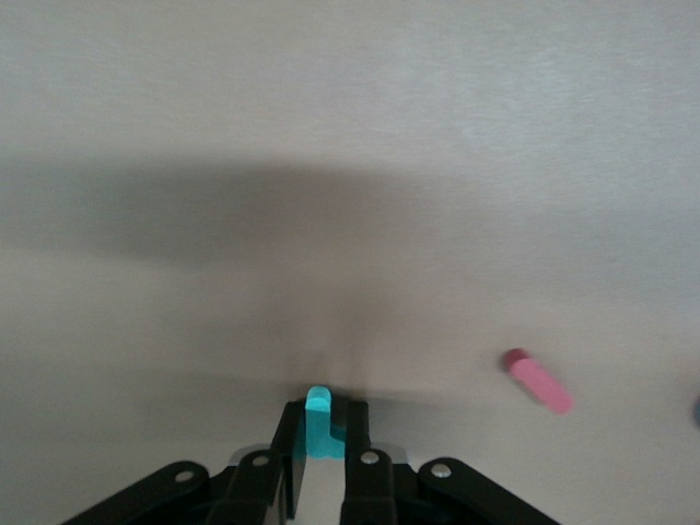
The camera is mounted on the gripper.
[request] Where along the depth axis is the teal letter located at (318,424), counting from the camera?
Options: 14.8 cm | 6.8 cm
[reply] 14.8 cm
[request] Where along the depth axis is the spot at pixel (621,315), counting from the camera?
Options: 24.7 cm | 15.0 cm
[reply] 15.0 cm
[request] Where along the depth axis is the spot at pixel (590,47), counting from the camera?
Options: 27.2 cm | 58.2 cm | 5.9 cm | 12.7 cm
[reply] 12.7 cm
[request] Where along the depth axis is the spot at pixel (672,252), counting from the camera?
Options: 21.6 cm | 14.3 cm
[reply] 14.3 cm
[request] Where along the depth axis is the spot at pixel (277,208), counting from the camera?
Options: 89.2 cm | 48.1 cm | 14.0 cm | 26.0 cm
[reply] 14.0 cm
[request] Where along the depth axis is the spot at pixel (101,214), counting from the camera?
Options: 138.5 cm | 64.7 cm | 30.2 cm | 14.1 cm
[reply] 14.1 cm
